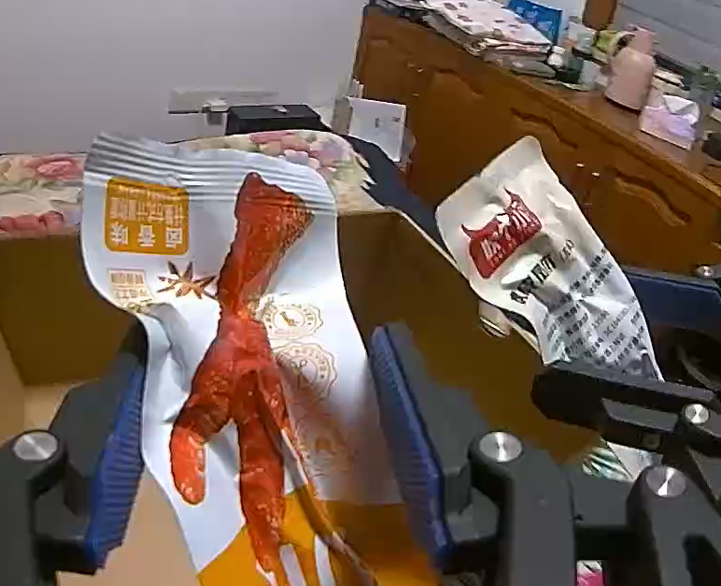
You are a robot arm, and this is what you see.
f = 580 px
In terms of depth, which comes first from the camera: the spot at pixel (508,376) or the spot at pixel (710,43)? The spot at pixel (508,376).
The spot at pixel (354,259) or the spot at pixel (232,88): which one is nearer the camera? The spot at pixel (354,259).
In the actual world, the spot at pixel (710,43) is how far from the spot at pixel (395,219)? 164.0 centimeters.
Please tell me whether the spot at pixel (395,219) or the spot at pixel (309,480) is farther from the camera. The spot at pixel (395,219).
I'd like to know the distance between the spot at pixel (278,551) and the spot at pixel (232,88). 210.2 centimeters.
